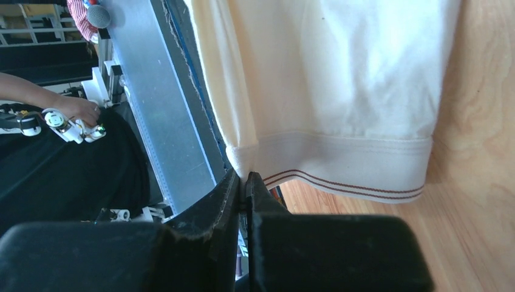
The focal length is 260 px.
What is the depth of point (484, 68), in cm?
11.5
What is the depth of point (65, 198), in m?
0.76
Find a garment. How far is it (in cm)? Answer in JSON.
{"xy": [324, 68], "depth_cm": 16.1}
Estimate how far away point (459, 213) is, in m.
0.14
